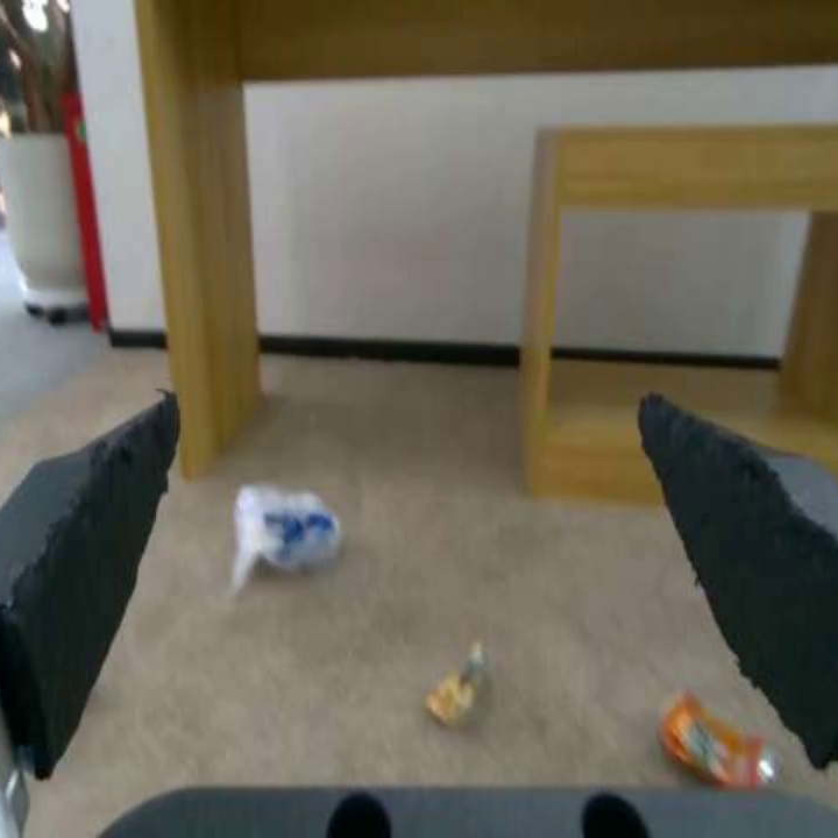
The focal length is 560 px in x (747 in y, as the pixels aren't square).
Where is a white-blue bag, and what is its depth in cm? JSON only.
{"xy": [285, 531], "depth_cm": 83.3}
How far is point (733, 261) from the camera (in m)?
1.392
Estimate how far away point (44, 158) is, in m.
1.787
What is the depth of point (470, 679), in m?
0.648
